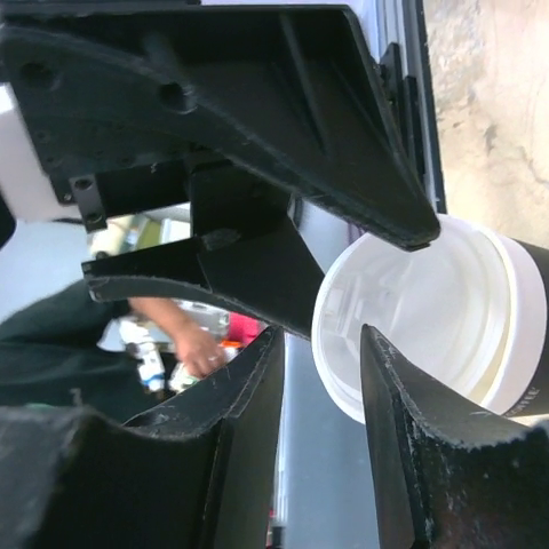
the cup axial distance ahead of gripper: 0.005 m.
remaining gripper advance to the white lid: 0.025 m.
lateral correction for the cup: Right.
L/R of the white lid w.r.t. gripper: Right.
